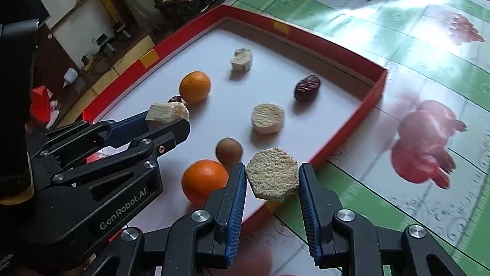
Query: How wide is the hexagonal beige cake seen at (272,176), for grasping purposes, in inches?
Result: That'd be about 1.0 inches.
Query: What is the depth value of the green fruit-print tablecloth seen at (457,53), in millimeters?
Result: Around 210 millimeters.
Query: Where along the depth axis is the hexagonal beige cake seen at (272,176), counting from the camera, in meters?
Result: 0.114 meters from the camera.
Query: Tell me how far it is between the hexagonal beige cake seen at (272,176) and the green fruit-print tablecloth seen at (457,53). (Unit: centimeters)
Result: Straight line: 26.5 centimeters.
